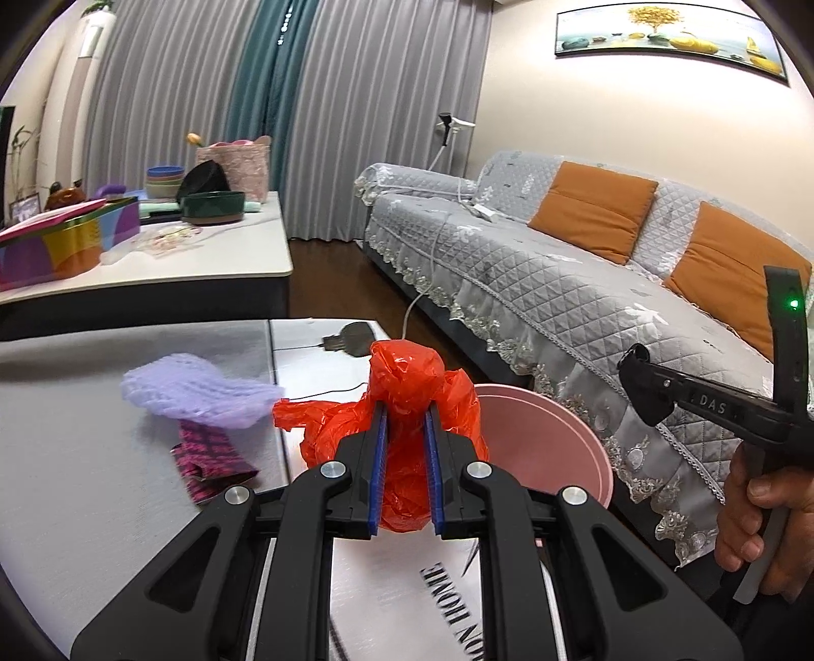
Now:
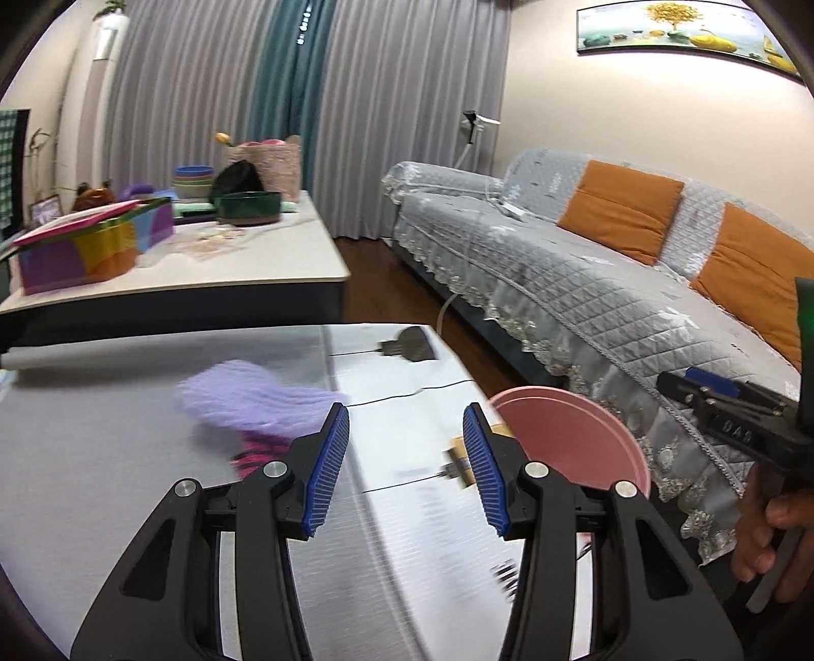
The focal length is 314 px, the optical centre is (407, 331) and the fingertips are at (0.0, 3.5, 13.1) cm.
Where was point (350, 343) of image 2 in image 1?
[293, 338]
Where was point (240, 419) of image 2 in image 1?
[176, 407]
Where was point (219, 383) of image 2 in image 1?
[162, 373]
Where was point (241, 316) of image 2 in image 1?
[194, 311]
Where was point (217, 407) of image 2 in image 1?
[156, 395]
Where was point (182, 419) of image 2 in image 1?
[129, 409]
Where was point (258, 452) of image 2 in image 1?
[191, 441]
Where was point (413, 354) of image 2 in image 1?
[356, 349]
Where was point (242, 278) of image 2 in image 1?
[194, 274]
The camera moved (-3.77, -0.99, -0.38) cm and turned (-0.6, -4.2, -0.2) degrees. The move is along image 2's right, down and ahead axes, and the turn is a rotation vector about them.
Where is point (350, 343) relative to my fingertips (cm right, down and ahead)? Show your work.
Match in image 1: (293, 338)
Lens distortion: too large to triangulate
Depth by eye ≈ 34.4 cm
Right of the camera = (x − centre x) × depth ÷ focal length = (350 − 407) × 34.4 ÷ 314 = -6.2 cm
Down from the camera = (y − centre y) × depth ÷ focal length = (343 − 331) × 34.4 ÷ 314 = 1.3 cm
From the fingertips = (right, down, depth) − fingertips = (-6.2, 1.3, 34.4) − (0.0, 3.5, 13.1) = (-6.2, -2.2, 21.3) cm
Between the fingers? no
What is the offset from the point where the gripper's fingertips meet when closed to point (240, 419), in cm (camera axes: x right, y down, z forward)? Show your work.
Match in image 1: (176, 407)
Lens distortion: too large to triangulate
Depth by eye ≈ 20.0 cm
Right of the camera ≈ -12.2 cm
Down from the camera ≈ 6.5 cm
From the fingertips = (right, down, depth) − fingertips = (-12.2, 6.5, 20.0) − (0.0, 3.5, 13.1) = (-12.2, 3.0, 6.9) cm
Between the fingers? no
